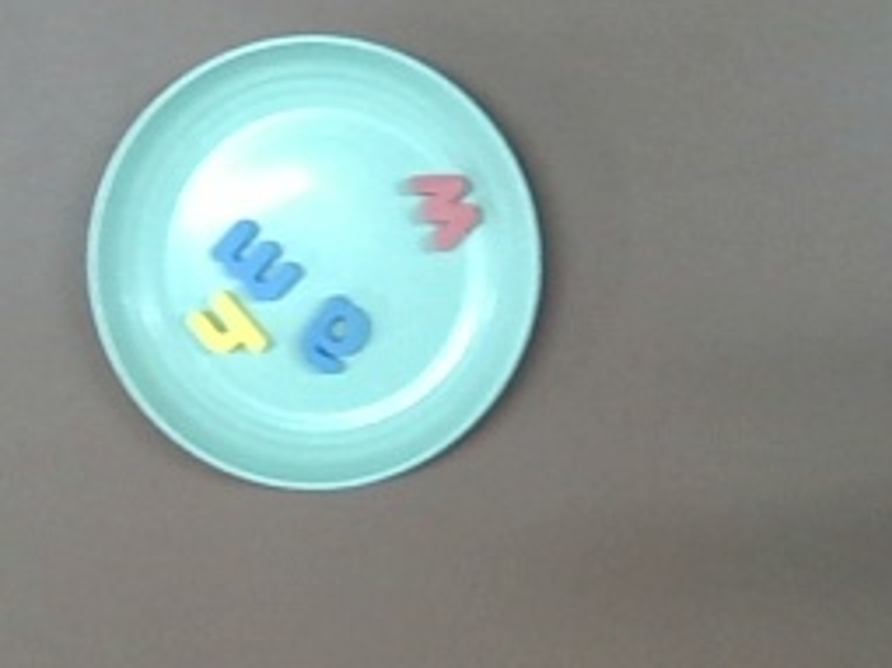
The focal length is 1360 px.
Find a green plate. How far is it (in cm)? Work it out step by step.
Location: (316, 225)
Opposite edges: (89, 262), (540, 262)
Size in pixels = 540 - 89 = 451 px
Physical size ≈ 20.1 cm
Depth = focal length · physical size / size in pixels = 1360 · 20.1 / 451 = 60.6 cm
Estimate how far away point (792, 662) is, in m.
0.637
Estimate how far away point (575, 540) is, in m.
0.635
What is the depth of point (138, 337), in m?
0.618
